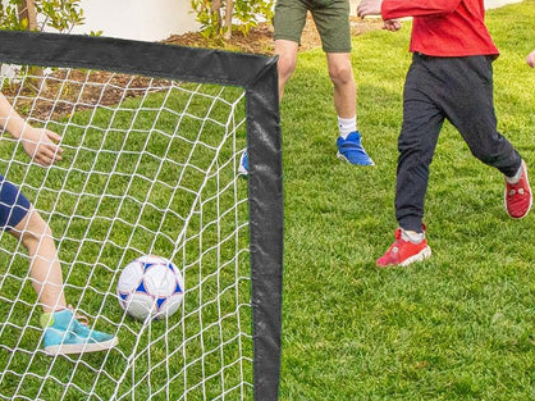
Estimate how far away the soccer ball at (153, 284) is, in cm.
453.9
